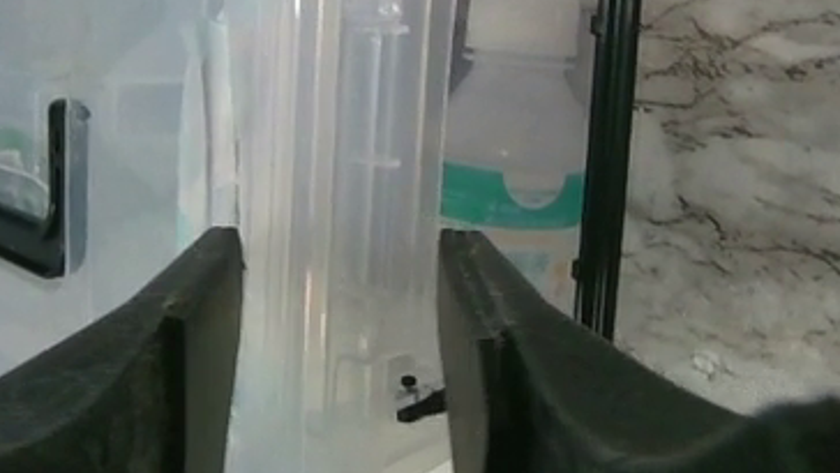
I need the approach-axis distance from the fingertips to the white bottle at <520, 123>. 6.5 centimeters
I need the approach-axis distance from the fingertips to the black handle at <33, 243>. 2.9 centimeters
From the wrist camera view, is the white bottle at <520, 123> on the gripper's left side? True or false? false
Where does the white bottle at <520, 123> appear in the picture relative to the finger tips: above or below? above
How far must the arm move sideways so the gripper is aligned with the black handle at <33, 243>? left: 7.0 centimeters
